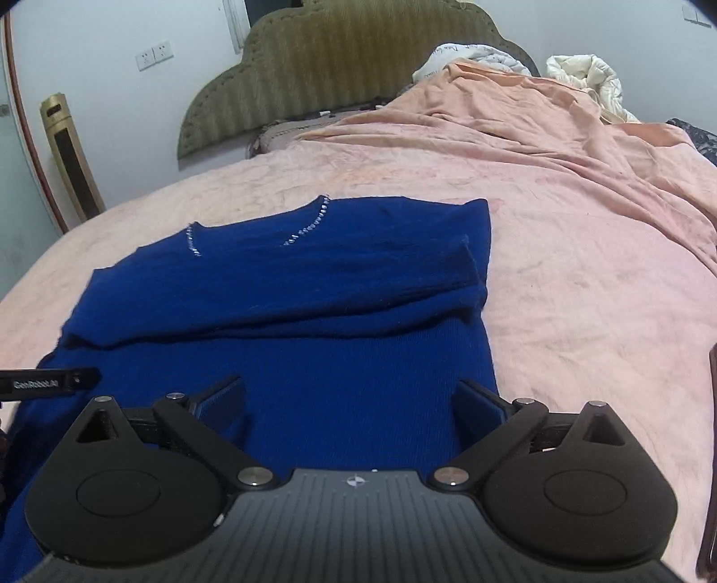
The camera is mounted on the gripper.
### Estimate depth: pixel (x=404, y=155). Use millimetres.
460 mm

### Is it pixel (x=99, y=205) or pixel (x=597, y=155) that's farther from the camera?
pixel (x=99, y=205)

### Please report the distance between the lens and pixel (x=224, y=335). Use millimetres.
223 mm

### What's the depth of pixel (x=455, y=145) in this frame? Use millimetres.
433 mm

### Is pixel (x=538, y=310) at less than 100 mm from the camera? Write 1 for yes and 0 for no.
0

